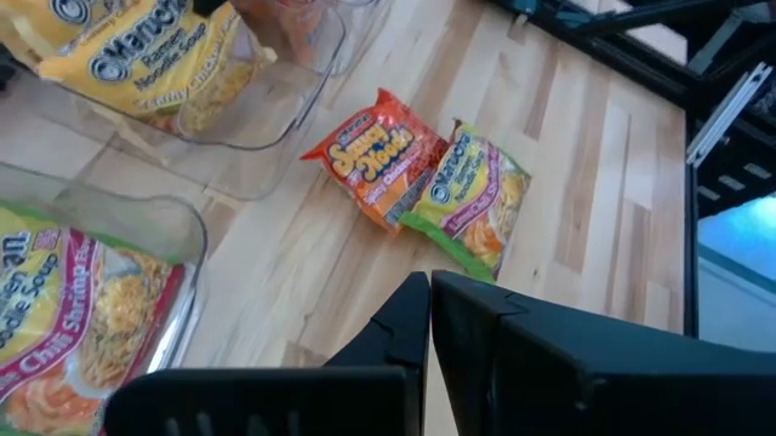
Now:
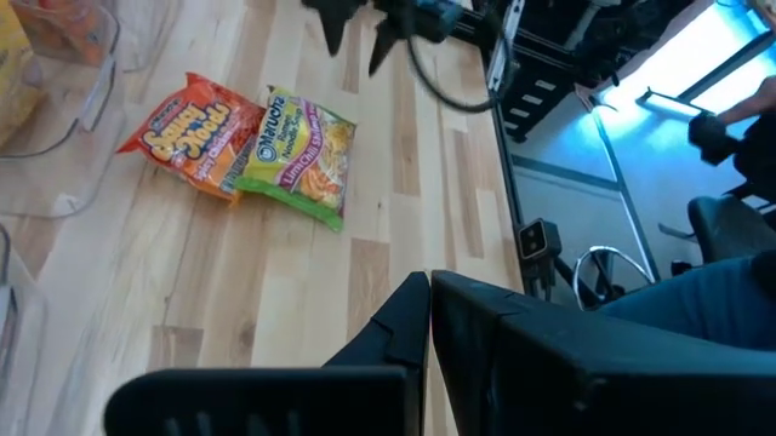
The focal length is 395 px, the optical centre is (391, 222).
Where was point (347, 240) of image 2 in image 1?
hidden
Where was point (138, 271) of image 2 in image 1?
[289, 280]
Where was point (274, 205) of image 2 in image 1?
[429, 245]
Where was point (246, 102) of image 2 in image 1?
[429, 131]
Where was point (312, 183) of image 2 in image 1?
[476, 235]
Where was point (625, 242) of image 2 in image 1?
out of view
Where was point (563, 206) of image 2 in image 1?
[708, 298]
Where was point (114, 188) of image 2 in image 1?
[288, 189]
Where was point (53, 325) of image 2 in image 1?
[209, 312]
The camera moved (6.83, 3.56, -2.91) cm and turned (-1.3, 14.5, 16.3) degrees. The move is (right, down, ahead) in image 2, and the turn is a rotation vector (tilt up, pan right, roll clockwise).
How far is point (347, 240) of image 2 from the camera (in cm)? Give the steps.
Same point in image 1: hidden, so can't triangulate
Estimated depth ≈ 44.0 cm
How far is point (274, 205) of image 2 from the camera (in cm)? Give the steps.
Same point in image 1: (429, 245)
Lens distortion: small
Corrected for the turn = (429, 245) rotated by (1.3, -14.5, -16.3) degrees = (333, 239)
Parallax in x = 333 - 274 = 59 px
Pixels from centre = 333 - 391 = -58 px
Depth = (focal length · move right - pixels from centre · move ahead) / parallax = (395 · 6.83 - (-58) · (-2.91)) / 59 = (2697.85 - 168.78) / 59 = 2529.07 / 59 = 42.9 cm
